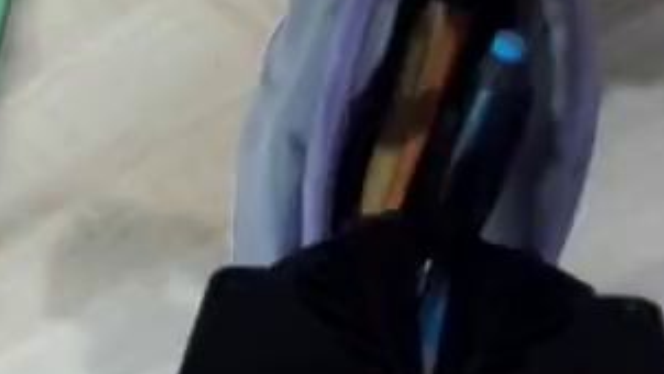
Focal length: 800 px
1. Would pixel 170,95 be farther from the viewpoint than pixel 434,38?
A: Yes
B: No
A: Yes
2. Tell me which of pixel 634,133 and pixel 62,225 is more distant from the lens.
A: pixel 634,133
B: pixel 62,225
B: pixel 62,225
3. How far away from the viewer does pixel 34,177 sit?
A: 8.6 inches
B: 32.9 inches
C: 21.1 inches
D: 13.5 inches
D: 13.5 inches
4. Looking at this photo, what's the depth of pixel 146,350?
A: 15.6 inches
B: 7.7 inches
A: 15.6 inches
